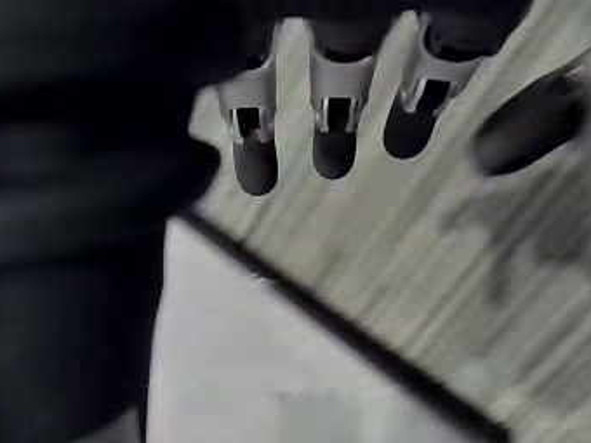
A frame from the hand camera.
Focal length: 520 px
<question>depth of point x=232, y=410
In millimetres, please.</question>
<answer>Roughly 407 millimetres.</answer>
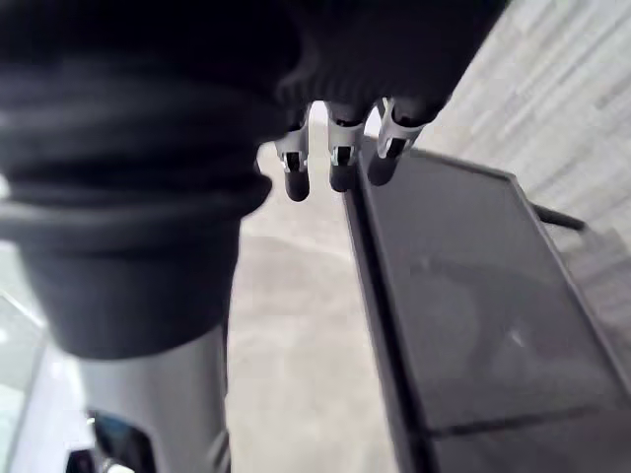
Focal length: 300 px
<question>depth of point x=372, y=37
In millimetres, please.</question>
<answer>Roughly 63 millimetres.</answer>
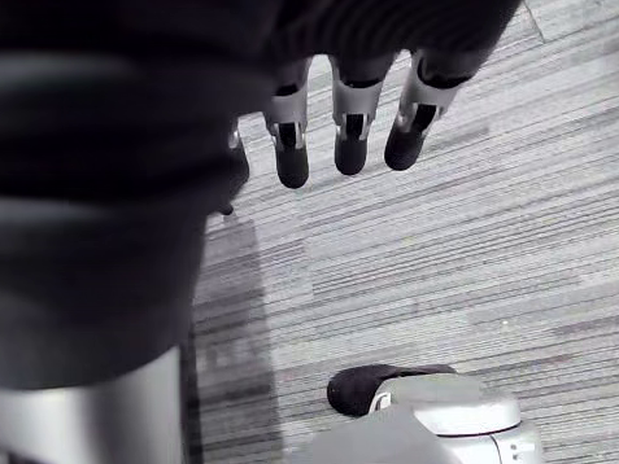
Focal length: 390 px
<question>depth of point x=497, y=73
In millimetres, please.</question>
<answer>Roughly 683 millimetres.</answer>
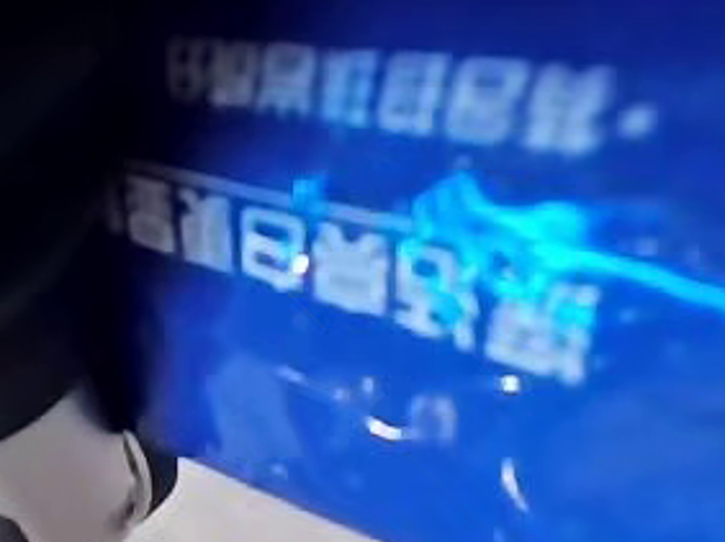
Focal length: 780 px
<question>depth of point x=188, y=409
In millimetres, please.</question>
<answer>Roughly 72 millimetres.</answer>
